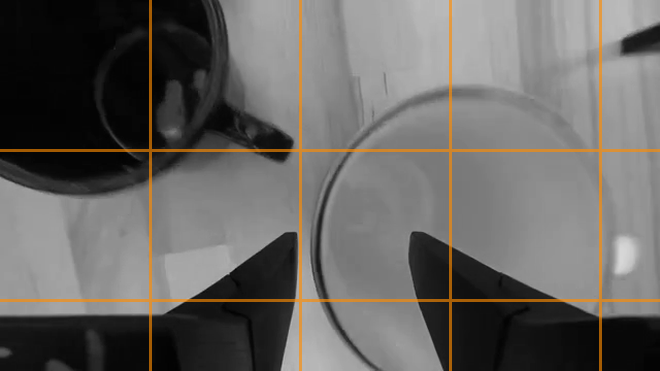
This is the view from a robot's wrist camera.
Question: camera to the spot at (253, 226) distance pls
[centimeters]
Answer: 21.0 cm.

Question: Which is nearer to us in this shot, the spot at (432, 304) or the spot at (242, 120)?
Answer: The spot at (432, 304).

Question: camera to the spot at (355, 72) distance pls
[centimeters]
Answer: 20.9 cm.

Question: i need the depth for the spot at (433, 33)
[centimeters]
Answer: 21.2 cm.

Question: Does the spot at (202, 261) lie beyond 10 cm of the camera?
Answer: Yes.

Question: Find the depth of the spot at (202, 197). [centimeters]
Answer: 20.5 cm.

